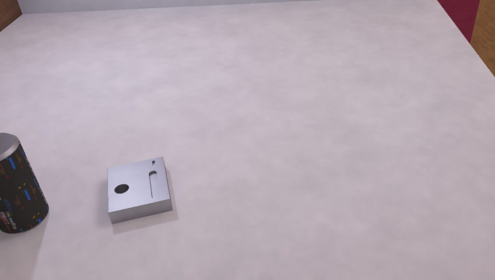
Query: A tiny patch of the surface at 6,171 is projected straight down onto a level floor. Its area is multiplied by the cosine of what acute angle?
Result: 90 deg
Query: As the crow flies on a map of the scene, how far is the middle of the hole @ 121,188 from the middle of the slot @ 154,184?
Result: 0.044 m
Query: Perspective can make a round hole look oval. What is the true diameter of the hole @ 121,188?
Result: 0.020 m
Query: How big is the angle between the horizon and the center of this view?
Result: 36 deg
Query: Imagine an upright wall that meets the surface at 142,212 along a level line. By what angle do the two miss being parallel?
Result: 0 deg
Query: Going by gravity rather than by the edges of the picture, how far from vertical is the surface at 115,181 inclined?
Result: 90 deg
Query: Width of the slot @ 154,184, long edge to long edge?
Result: 0.011 m
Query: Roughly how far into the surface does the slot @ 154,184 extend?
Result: 0.004 m
